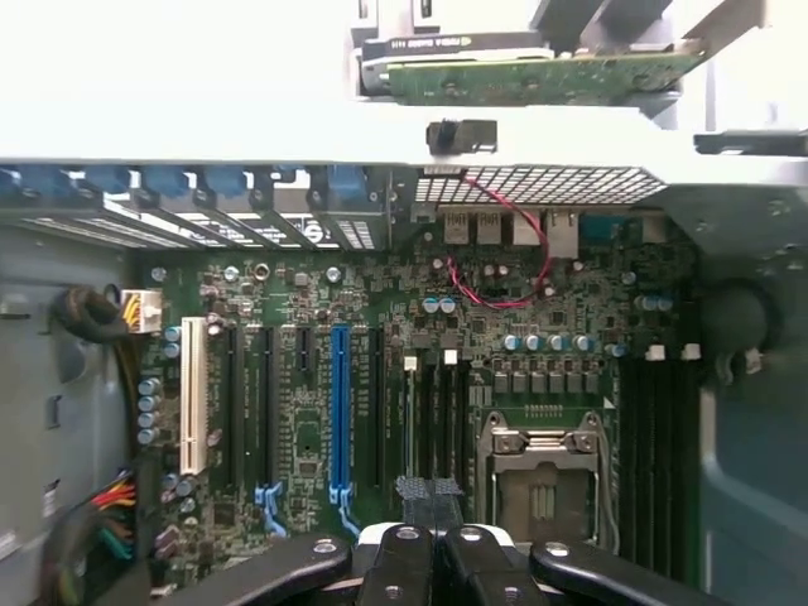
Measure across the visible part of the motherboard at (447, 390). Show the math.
Real span ≈ 27.5 cm
Endpoints: (141, 416), (619, 376)
Apparent span = √((619 − 141)² + (416 − 376)²) = 480 px
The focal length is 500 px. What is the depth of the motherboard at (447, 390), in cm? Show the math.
Depth = focal length × real span ÷ apparent span = 500 × 27.5 ÷ 480 = 28.6 cm
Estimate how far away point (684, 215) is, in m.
0.23
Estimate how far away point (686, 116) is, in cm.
29.5
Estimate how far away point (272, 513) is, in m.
0.27
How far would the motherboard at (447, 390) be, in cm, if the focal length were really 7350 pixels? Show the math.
Depth = focal length × real span ÷ apparent span = 7350 × 27.5 ÷ 480 = 421.1 cm
